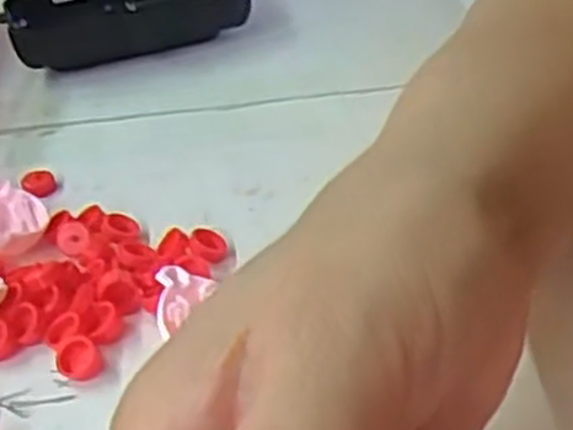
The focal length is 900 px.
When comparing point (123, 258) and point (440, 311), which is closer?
point (440, 311)

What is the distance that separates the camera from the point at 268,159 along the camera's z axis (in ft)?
1.160

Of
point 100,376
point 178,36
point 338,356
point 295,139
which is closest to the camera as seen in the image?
point 338,356

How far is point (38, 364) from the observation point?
0.874 feet

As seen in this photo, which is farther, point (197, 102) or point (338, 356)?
point (197, 102)

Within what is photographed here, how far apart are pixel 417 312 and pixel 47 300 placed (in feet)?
0.552

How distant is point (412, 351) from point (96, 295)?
0.508 feet

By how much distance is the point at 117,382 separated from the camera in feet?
0.852

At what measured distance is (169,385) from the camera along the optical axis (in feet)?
0.499

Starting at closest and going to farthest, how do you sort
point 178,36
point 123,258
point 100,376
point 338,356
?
point 338,356 < point 100,376 < point 123,258 < point 178,36

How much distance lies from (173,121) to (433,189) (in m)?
0.237

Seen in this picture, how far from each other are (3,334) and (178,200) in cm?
8.8

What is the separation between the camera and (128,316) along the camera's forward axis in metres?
0.279

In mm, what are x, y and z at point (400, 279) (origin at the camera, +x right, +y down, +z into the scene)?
(18, 10, 144)

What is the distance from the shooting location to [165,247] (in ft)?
0.984

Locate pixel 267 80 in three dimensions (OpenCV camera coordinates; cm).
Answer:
(-0.8, -6.0, 40.4)

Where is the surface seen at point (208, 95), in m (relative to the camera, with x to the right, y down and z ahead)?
(-0.034, -0.052, 0.395)

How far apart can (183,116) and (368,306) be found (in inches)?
10.01

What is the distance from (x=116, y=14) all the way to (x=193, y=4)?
38mm

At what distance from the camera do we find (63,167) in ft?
1.164

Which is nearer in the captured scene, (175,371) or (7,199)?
(175,371)

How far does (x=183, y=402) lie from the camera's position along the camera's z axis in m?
0.148

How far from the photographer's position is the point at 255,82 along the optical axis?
1.316 feet
